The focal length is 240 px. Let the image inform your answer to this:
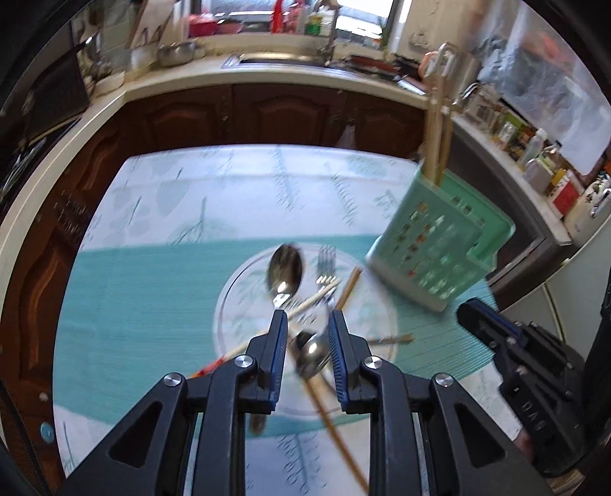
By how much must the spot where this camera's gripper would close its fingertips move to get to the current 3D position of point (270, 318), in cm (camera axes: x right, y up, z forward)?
(-3.5, -2.7, 10.5)

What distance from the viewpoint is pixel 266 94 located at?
56.0 cm

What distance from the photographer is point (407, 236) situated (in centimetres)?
23.0

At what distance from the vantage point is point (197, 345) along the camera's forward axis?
206 millimetres

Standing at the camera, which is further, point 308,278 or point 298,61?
point 298,61

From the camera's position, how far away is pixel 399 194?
39.4cm

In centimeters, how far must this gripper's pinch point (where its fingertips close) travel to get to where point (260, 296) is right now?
12.6

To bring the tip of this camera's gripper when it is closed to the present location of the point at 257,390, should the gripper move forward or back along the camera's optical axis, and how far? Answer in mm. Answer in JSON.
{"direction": "back", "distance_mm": 60}

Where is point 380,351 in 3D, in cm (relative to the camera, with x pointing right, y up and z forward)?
(8.2, -10.0, 23.0)

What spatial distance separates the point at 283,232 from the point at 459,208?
20.9 cm

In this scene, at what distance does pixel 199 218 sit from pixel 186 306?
0.422 feet

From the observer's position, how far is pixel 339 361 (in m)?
0.085

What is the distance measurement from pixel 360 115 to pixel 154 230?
70.9 cm

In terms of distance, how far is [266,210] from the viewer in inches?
12.54

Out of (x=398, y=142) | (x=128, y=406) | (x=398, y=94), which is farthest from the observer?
(x=398, y=142)

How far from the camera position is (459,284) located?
224 millimetres

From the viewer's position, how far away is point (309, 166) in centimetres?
39.3

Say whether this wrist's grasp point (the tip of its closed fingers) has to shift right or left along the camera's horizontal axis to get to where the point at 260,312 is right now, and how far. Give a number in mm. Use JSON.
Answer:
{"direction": "left", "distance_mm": 45}

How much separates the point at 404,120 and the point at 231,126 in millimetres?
599

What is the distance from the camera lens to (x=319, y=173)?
1.267 ft

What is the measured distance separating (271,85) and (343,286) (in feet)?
2.001

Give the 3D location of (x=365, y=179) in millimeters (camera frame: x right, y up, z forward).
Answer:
(112, 143, 399)

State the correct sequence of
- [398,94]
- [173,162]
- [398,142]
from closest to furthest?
[173,162] → [398,94] → [398,142]

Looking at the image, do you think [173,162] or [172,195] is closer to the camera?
[172,195]

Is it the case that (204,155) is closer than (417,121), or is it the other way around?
(204,155)

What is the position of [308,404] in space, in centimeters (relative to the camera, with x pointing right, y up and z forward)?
(0.5, -13.8, 19.1)

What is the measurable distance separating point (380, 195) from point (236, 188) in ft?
0.774
